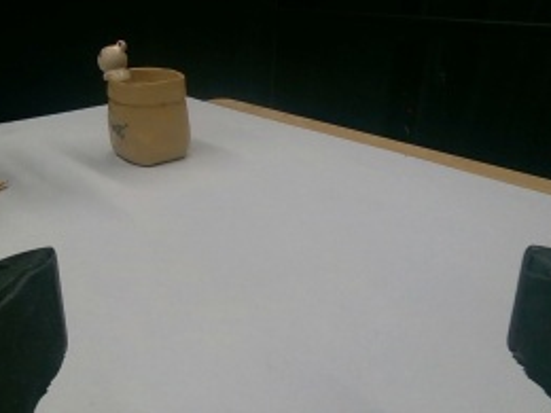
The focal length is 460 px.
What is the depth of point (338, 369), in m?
0.209
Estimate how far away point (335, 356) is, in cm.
21.6
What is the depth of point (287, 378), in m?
0.205
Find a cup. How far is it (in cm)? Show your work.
Pixel: (147, 113)
Endpoints: (109, 108), (185, 97)
Apparent span = sqrt((185 - 109)^2 + (108 - 97)^2) = 77 px
True span: about 7.0 cm
Depth = focal length * true span / apparent span = 460 * 7.0 / 77 = 41.8 cm
